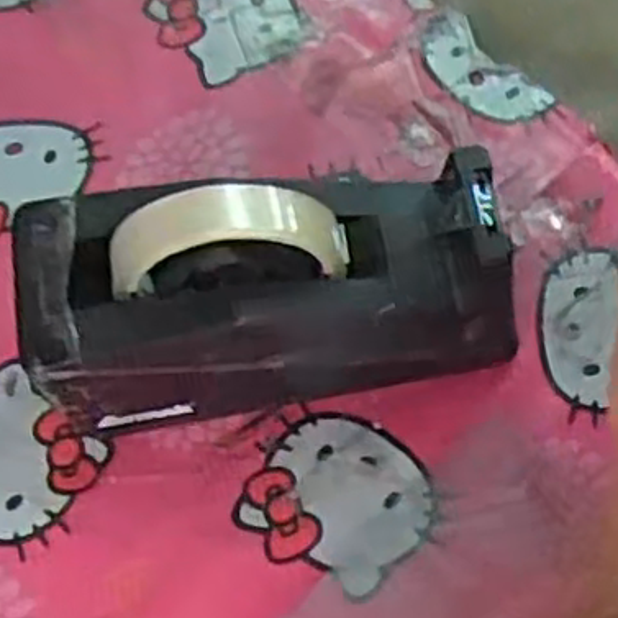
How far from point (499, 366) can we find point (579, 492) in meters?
0.068

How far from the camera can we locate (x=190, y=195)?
0.395 m

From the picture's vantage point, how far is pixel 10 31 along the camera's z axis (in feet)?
1.930

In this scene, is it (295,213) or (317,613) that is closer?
(295,213)

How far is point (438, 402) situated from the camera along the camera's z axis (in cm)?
48.6

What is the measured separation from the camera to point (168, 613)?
459mm

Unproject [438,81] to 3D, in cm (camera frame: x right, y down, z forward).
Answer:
(6.8, -11.8, 55.8)

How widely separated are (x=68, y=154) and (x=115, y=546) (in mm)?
204

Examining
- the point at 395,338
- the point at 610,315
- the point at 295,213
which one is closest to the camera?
the point at 295,213

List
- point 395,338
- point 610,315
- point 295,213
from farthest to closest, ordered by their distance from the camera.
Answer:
point 610,315 > point 395,338 > point 295,213

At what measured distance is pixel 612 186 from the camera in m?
0.519

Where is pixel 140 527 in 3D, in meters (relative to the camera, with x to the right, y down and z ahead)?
(-0.075, 0.097, 0.476)

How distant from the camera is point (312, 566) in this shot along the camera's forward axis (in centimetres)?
46.1

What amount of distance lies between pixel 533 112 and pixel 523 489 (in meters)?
0.197

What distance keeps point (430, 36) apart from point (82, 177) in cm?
19.5

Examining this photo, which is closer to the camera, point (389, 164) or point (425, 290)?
point (425, 290)

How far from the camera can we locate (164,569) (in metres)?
0.467

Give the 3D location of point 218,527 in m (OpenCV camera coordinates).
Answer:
(-0.040, 0.097, 0.472)

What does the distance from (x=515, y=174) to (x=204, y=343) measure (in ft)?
0.634

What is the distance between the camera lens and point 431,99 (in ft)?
1.818

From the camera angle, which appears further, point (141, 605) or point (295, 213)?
point (141, 605)

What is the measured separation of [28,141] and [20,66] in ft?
0.154

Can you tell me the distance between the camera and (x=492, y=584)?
1.463 feet
